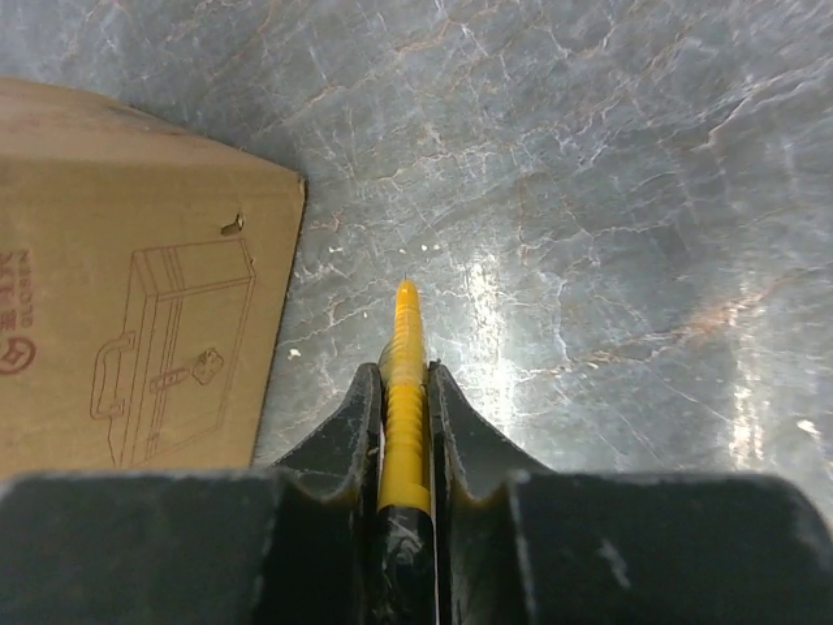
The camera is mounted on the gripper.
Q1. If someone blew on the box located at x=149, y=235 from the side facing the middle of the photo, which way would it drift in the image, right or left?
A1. left

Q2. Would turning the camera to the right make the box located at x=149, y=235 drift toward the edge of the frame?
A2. yes

